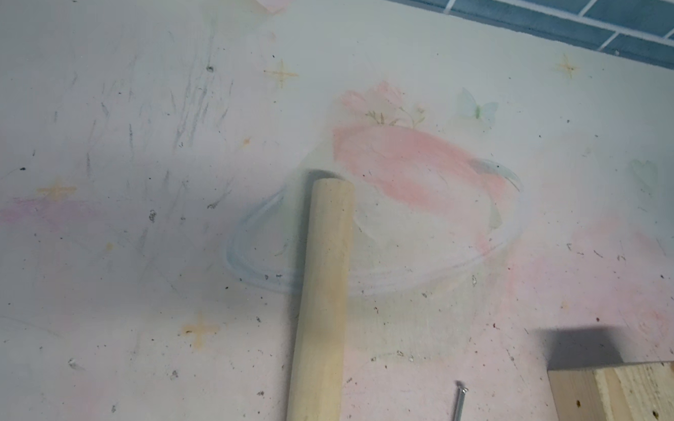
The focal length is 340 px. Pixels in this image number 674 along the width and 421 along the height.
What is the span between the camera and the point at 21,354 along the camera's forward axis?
0.184 metres

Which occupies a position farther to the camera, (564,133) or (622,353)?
(564,133)

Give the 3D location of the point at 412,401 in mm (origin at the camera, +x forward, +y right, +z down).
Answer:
(231, 53, 127)

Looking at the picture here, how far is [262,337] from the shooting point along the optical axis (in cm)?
22.2

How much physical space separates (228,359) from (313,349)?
56 mm

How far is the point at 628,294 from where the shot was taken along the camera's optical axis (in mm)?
317

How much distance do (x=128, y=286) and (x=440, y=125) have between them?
29.0 centimetres

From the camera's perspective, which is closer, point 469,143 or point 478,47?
point 469,143

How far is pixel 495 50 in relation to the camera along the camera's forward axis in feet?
1.318

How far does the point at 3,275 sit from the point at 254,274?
0.498ft

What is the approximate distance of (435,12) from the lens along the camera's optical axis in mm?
400

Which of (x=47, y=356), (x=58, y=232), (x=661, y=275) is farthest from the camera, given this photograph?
(x=661, y=275)

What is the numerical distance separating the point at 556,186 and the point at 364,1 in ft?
0.846

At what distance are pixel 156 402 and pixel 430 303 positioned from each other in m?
0.198

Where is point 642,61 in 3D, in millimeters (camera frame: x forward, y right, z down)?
(499, 404, -181)

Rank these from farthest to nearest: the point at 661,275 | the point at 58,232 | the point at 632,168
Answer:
the point at 632,168
the point at 661,275
the point at 58,232

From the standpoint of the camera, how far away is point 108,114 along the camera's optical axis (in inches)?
10.17

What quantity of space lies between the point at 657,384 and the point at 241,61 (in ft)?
1.295

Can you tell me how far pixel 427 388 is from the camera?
0.237m

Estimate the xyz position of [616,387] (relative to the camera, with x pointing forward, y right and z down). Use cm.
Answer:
(23.1, 19.1, 11.4)

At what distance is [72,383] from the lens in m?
0.184

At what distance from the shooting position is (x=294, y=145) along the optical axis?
289mm

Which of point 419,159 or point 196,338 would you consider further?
point 419,159
